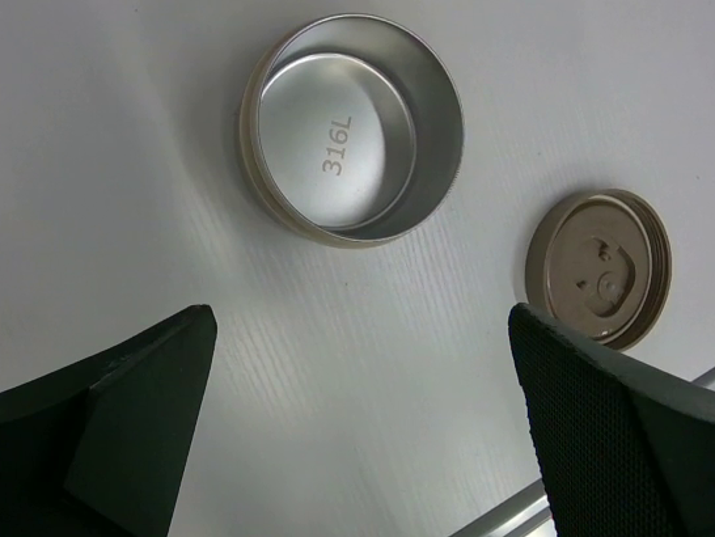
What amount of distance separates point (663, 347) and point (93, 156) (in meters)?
0.418

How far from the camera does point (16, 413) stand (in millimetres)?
73

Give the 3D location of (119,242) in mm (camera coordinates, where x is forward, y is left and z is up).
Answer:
(257, 121, 13)

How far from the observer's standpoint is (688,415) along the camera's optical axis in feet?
0.231

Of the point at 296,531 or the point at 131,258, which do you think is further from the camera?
the point at 296,531

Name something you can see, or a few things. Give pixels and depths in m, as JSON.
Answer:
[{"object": "bare tin", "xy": [347, 134], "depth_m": 0.289}]

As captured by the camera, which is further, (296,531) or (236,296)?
(296,531)

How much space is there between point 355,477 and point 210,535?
89mm

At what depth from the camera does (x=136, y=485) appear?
0.101 metres

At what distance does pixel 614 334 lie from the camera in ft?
1.217

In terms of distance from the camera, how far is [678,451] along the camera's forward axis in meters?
0.070

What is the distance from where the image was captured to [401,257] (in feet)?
1.031

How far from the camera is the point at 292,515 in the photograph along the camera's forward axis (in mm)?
305

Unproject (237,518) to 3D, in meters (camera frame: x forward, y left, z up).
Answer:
(0.292, 0.068, -0.141)

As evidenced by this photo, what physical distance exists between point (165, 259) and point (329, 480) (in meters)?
0.162

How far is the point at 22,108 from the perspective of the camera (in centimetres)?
23.6

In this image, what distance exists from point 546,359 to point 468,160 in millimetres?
226

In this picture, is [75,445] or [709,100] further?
[709,100]
